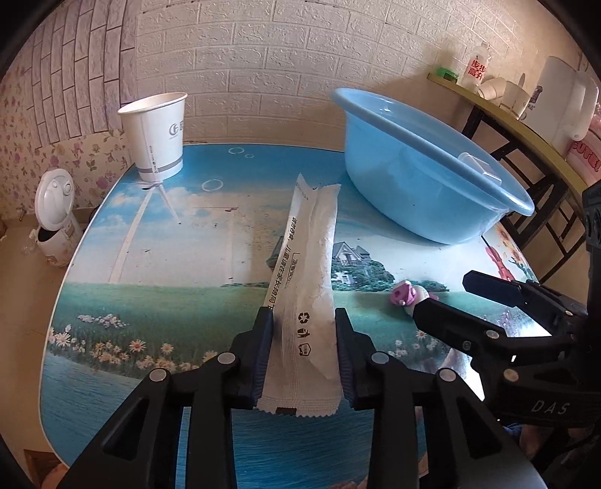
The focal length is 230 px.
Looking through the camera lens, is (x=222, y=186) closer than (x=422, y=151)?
No

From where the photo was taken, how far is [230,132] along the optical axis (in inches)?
24.18

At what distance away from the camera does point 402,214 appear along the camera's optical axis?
18.9cm

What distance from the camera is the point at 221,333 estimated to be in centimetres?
11.9

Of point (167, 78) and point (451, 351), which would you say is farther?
point (167, 78)

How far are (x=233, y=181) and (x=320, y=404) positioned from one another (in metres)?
0.202

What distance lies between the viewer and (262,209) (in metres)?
0.191

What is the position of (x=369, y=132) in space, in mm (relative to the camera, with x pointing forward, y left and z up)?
(160, -55, 97)

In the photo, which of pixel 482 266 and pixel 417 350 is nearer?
pixel 417 350

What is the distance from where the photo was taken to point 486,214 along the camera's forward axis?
0.144 metres

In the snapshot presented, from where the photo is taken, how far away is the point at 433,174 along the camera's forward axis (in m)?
0.138

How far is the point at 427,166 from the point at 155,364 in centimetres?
21.1

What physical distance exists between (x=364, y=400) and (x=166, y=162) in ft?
0.800

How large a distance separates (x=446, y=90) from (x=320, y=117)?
45.3 centimetres

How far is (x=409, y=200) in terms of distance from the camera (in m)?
0.171

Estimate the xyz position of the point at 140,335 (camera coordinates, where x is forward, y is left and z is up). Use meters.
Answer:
(0.106, 0.094, -0.047)

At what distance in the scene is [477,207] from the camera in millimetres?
140

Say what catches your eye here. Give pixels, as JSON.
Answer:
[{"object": "grey band", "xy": [167, 167]}]
